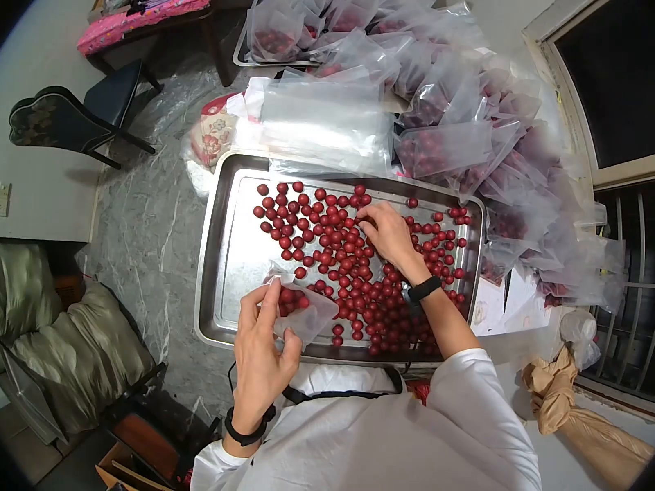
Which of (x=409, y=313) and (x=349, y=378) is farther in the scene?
(x=409, y=313)

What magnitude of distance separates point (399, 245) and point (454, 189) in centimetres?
20.5

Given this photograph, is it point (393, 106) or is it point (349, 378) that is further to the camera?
point (393, 106)

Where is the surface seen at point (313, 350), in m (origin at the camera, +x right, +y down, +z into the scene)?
(-0.033, 0.239, 0.541)

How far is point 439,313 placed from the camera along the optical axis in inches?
14.42

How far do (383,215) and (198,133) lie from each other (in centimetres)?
71.5

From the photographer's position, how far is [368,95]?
419 mm

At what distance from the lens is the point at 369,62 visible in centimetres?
39.8

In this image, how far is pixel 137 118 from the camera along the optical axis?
117.2cm

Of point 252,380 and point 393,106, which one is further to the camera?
point 393,106

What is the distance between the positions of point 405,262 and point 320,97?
344 mm

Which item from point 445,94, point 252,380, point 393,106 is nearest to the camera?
point 252,380

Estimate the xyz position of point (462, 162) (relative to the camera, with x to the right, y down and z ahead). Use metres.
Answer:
(0.263, -0.162, 0.424)

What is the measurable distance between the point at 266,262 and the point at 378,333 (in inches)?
10.79

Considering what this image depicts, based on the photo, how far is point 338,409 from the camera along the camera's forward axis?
310mm

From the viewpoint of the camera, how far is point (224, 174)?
0.46m

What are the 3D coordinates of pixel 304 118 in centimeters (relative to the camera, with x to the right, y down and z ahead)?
(-4.7, -25.5, 45.9)

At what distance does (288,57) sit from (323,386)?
68.0 centimetres

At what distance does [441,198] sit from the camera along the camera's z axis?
53.4 centimetres

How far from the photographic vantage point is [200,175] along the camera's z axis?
79.0 cm

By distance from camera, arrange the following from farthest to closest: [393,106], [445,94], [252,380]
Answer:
[393,106]
[445,94]
[252,380]

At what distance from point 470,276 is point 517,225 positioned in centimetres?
16.9

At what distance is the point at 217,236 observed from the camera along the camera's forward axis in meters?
0.48
